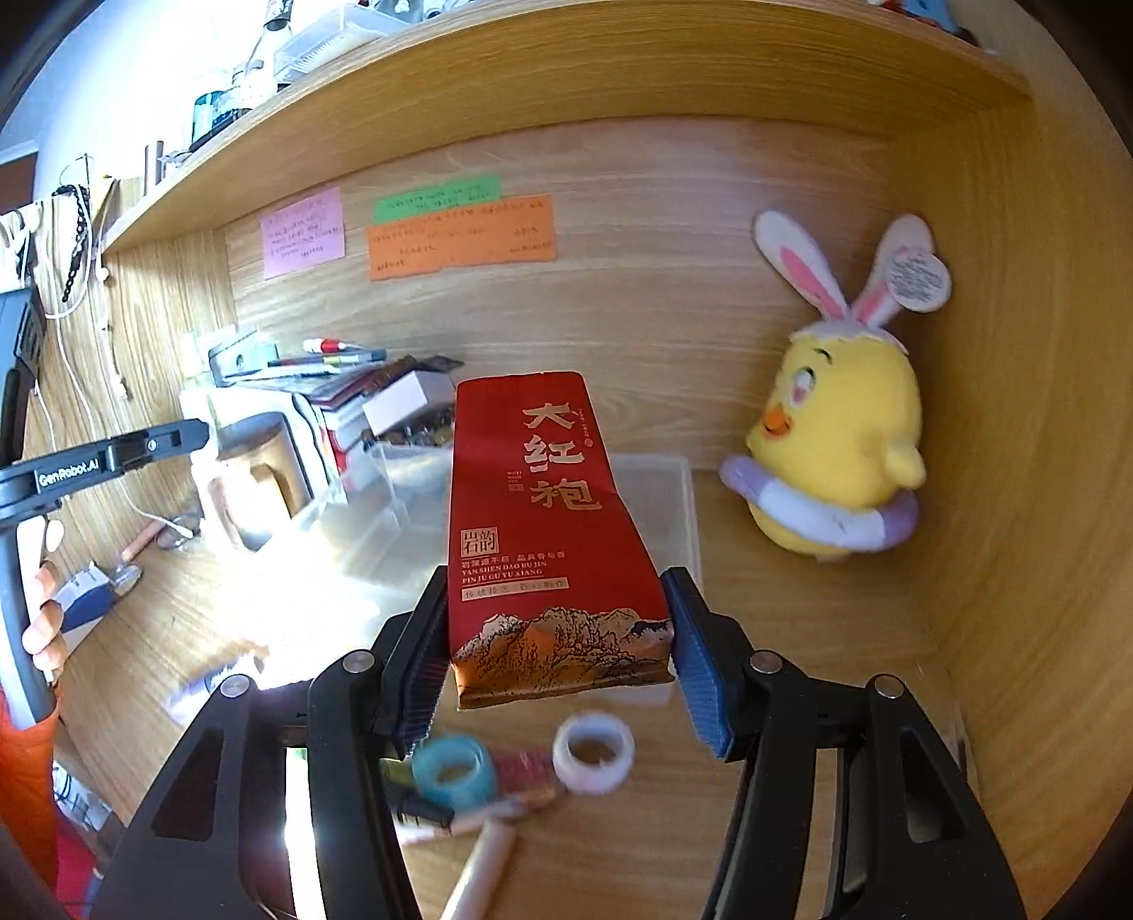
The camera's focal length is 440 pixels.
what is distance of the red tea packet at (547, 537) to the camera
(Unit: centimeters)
Somewhere near 11.8 cm.
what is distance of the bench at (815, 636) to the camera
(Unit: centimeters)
Somewhere near 23.8 cm.
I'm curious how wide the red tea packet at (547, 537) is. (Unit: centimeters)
Probably around 5.2 cm.
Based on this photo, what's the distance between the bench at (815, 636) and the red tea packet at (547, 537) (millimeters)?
My estimate is 228 mm.
